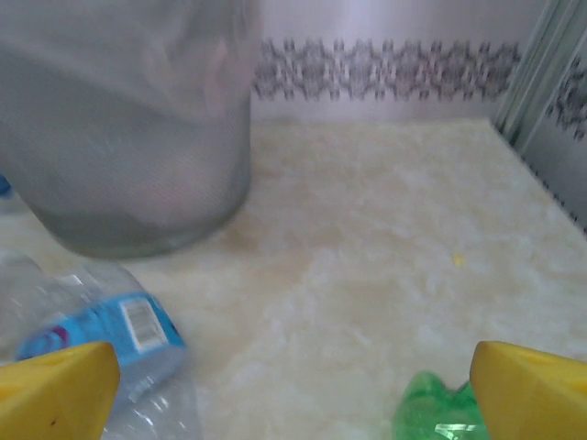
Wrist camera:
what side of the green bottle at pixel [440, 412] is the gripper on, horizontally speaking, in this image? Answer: Left
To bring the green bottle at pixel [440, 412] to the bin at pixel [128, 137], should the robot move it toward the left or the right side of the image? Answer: Left
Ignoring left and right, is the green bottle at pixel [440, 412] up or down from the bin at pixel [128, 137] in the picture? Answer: Down
